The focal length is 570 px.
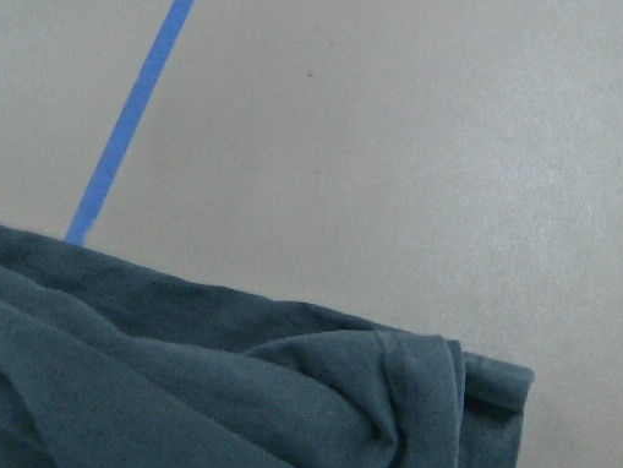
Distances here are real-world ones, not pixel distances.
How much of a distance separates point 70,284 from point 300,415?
10.6 cm

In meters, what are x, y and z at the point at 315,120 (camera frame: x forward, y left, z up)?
(0.257, -0.002, 0.051)

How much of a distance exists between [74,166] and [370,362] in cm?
15.6

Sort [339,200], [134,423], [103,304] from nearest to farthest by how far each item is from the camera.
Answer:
[134,423]
[103,304]
[339,200]

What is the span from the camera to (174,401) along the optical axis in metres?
0.188

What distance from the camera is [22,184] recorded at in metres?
0.246

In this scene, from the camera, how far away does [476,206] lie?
24.0 cm

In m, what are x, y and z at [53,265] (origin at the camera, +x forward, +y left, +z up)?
(0.224, 0.103, -0.012)

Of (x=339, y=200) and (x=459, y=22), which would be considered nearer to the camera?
(x=339, y=200)

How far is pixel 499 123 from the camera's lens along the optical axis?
0.255 m

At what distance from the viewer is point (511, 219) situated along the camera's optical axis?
0.238 metres

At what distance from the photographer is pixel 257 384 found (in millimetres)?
191

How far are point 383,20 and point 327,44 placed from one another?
0.031 m

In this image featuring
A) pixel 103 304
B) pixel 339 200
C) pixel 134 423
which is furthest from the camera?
pixel 339 200

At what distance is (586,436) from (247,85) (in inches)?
7.93

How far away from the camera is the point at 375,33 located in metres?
0.274

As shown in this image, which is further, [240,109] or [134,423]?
[240,109]

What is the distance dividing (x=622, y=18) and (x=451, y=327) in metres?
0.179

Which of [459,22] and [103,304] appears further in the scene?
[459,22]

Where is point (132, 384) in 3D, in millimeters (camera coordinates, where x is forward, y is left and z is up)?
(192, 61, -51)

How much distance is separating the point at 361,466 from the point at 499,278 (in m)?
0.094

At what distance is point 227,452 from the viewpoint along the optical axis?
7.06 inches

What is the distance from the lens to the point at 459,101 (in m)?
0.260
